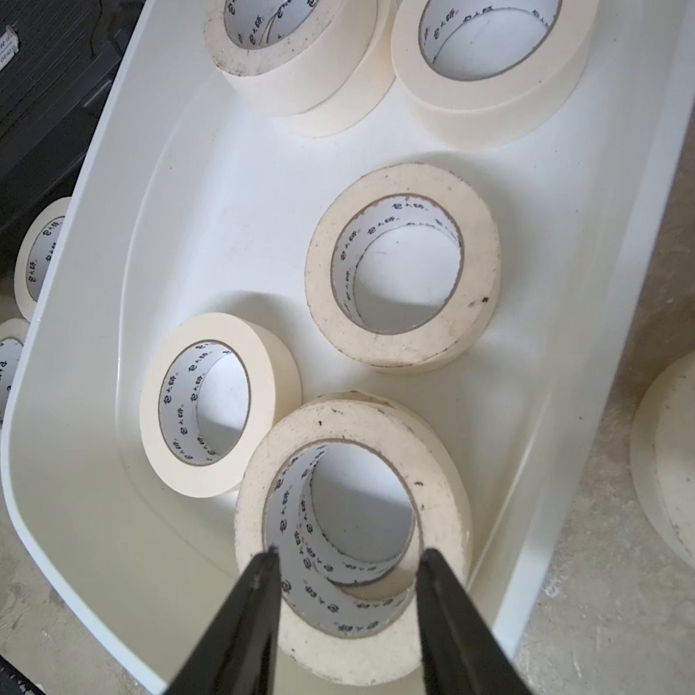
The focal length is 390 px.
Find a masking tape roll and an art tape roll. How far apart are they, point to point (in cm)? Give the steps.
Masking tape roll: pixel (285, 52), depth ≈ 24.2 cm
Art tape roll: pixel (199, 470), depth ≈ 26.1 cm
Gap across the image ≈ 25.2 cm
Depth gap = 26.1 - 24.2 = 1.9 cm
Distance = √(gap across the image² + depth gap²) = √(25.2² + 1.9²) = 25.3 cm
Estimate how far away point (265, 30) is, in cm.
30.2
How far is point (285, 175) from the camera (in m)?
0.32
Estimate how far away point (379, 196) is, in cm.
24.3
